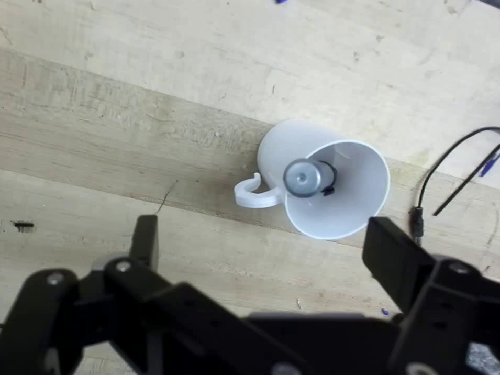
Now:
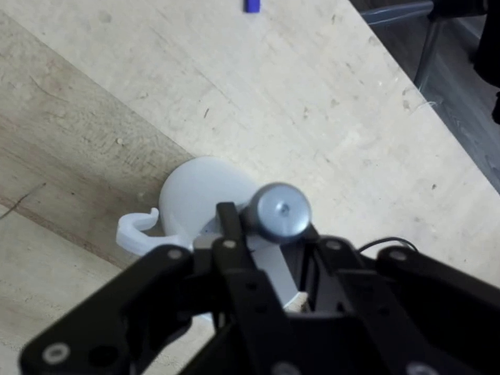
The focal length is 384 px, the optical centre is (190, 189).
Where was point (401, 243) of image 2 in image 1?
[492, 131]
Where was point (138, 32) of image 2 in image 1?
[205, 54]
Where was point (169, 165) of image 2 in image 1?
[258, 138]
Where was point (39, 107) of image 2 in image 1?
[158, 131]
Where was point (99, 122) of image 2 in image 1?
[199, 126]
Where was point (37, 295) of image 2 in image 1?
[196, 257]
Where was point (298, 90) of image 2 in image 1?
[343, 41]
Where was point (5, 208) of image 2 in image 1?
[158, 205]
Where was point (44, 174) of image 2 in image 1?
[175, 174]
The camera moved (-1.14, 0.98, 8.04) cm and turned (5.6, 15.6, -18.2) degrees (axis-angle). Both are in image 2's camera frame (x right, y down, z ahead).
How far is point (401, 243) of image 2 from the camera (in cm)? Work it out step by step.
Same point in image 1: (492, 131)
Lens distortion: small
Corrected for the turn = (492, 131) rotated by (-5.6, -15.6, 18.2) degrees = (348, 242)
Shift in x = 348 - 401 = -53 px
Pixels from centre = 348 - 190 = 158 px
Depth = (focal length * move right - pixels from centre * move ahead) / shift = (384 * (-1.14) - 158 * 8.04) / (-53) = (-437.76 - 1270.32) / (-53) = -1708.08 / (-53) = 32.2 cm
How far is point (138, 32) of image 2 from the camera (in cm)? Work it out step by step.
Same point in image 1: (205, 54)
Lens distortion: small
Corrected for the turn = (205, 54) rotated by (-5.6, -15.6, 18.2) degrees = (137, 88)
Shift in y = 88 - 32 = 56 px
Pixels from centre = 88 - 189 = -101 px
Depth = (focal length * move down - pixels from centre * move ahead) / shift = (384 * 0.98 - (-101) * 8.04) / 56 = (376.32 - (-812.04)) / 56 = 1188.36 / 56 = 21.2 cm
